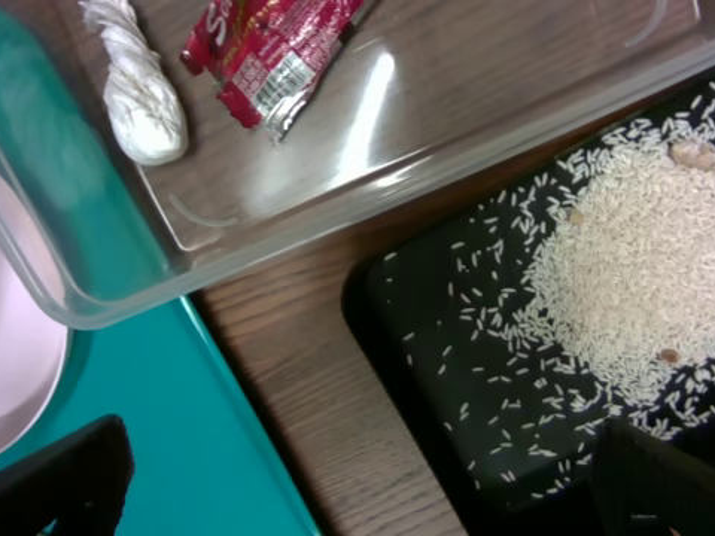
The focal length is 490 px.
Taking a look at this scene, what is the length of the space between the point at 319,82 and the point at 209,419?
19.4 centimetres

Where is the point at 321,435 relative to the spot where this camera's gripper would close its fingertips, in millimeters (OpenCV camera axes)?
(-21, 62, 182)

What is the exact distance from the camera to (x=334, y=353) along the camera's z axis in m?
0.269

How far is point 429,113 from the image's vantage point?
24.6cm

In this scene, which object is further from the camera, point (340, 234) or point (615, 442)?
point (340, 234)

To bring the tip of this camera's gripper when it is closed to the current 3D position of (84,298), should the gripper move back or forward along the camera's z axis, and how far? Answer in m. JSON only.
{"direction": "forward", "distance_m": 0.079}

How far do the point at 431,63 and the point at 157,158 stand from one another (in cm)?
14.3

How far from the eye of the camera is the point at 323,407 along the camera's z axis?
0.274m

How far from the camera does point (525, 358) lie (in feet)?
0.857

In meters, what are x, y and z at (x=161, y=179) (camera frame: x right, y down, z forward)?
(-0.103, -0.047, 0.254)

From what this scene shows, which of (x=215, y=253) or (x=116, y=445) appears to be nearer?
(x=116, y=445)

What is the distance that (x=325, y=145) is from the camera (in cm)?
25.0

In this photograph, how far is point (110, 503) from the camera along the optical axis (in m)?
0.089

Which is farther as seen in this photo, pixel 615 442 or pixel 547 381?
pixel 547 381

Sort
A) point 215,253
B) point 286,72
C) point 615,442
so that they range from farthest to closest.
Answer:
point 215,253
point 286,72
point 615,442

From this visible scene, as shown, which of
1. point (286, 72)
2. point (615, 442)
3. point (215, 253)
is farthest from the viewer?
point (215, 253)

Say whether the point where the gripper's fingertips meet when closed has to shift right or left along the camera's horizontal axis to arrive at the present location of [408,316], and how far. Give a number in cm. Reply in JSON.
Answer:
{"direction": "right", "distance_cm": 2.7}

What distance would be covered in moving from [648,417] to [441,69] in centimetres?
22.0

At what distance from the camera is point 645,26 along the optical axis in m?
0.236

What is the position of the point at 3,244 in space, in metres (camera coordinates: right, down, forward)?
(-0.119, -0.008, 0.162)

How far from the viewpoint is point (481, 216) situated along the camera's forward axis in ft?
0.823

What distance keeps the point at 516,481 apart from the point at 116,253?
0.252 meters

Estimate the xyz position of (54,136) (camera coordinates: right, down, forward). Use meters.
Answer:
(-0.148, -0.065, 0.235)

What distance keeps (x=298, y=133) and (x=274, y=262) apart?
0.228 ft

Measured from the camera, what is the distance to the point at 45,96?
236 mm

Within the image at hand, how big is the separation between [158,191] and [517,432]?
23.5cm

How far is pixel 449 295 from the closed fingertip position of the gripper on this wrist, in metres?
0.171
